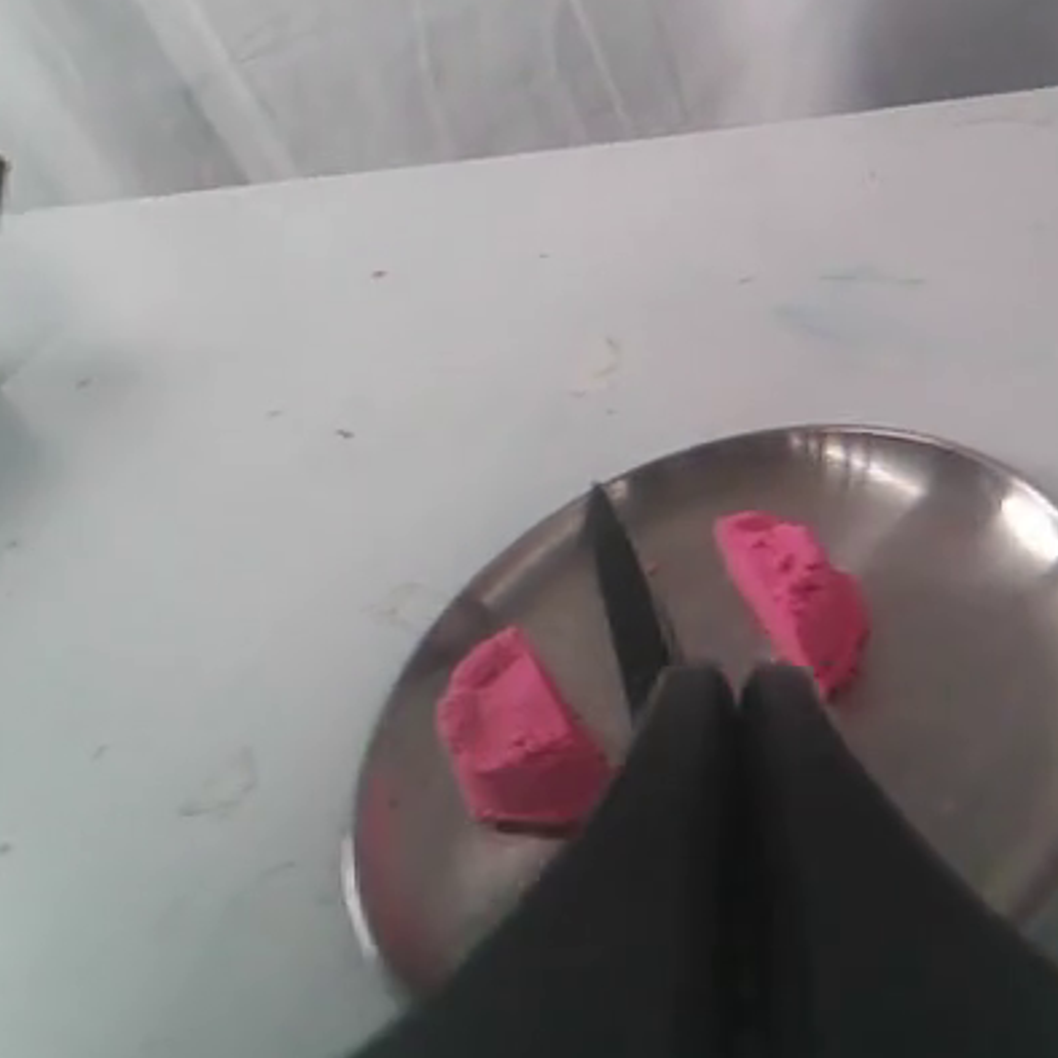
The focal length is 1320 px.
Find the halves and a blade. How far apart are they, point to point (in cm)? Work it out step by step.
Halves: at (519, 734), depth ≈ 43.2 cm
Blade: at (635, 608), depth ≈ 47.0 cm
Offset in the image plane ≈ 5.0 cm
Depth offset = 47.0 - 43.2 = 3.8 cm
Total distance = sqrt(offset in the image plane^2 + depth offset^2) = sqrt(5.0^2 + 3.8^2) = 6.3 cm
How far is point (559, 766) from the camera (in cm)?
42.7
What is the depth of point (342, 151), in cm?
106.5
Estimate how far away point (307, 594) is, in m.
0.572
